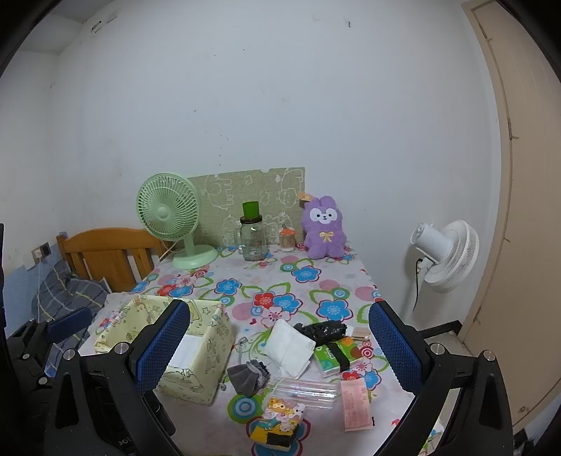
Is the spot at [229, 354] farther from the camera than the spot at [129, 86]? Reply YES or NO. Answer: NO.
Please report how much more distance separates the camera from the spot at [224, 185] than from the spot at [194, 347]. [m] Roughly is fine. Answer: About 0.42 m.
Quick one: the spot at [276, 411] or the spot at [270, 179], which is farther out from the camera? Answer: The spot at [270, 179].
